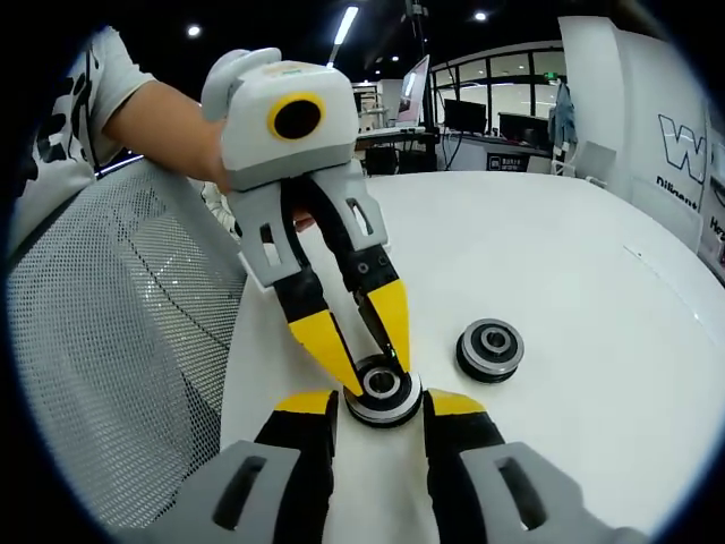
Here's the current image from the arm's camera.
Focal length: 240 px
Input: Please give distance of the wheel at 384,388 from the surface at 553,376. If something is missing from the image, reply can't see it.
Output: 11.5 cm
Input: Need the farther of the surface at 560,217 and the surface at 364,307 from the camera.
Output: the surface at 560,217
